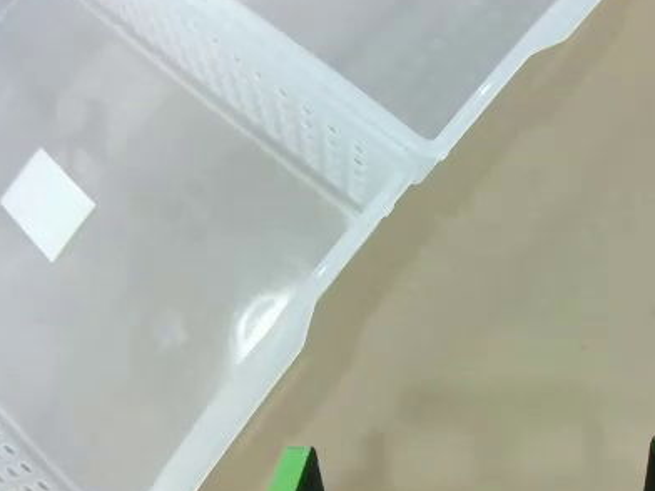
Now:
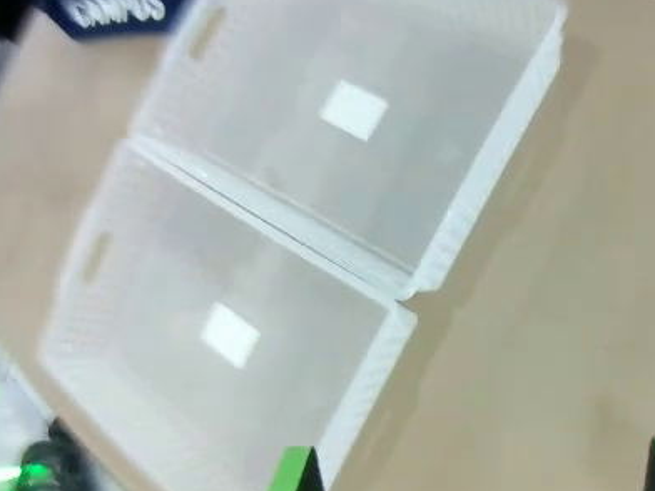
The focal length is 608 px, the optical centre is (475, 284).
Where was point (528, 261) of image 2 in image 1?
[559, 172]
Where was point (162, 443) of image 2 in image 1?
out of view
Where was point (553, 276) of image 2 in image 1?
[592, 201]
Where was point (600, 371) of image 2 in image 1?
[640, 345]
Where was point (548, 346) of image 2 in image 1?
[574, 298]
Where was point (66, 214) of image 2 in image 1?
out of view
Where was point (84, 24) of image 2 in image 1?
out of view
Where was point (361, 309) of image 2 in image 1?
[283, 193]
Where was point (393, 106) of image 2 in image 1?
out of view
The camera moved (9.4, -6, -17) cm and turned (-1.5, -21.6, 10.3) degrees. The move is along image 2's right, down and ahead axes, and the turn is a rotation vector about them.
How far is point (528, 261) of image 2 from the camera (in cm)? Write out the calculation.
Same point in image 1: (559, 172)
Lens distortion: small
Corrected for the turn = (559, 172) rotated by (1.5, 21.6, -10.3) degrees = (791, 102)
Disparity in x = 791 − 528 = 263 px
Pixels from centre = 791 − 475 = 316 px
Depth = (focal length × move right − pixels from centre × move ahead) / disparity = (608 × 9.4 − 316 × (-17)) / 263 = (5715.2 − (-5372)) / 263 = 11087.2 / 263 = 42.2 cm
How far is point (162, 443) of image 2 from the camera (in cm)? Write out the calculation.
Same point in image 1: out of view, so can't triangulate
Depth ≈ 43.6 cm
